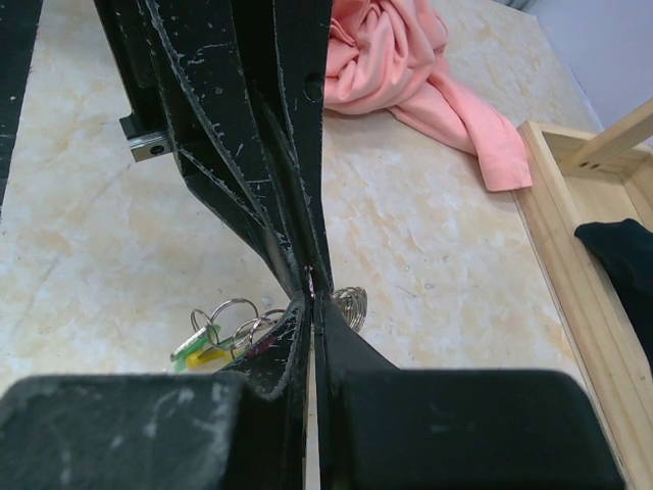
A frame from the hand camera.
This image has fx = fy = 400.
Ranking the surface at (71, 55) and the crumpled pink cloth at (408, 61) by depth, the farther comes out as the crumpled pink cloth at (408, 61).
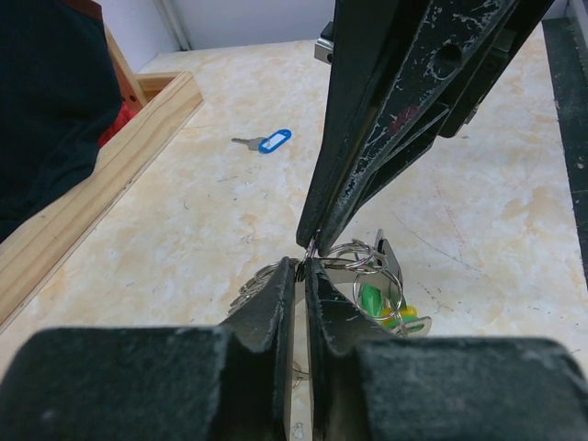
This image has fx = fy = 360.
Ranking the surface at (56, 251) and the surface at (559, 250) by depth, the farther comes out as the surface at (56, 251).
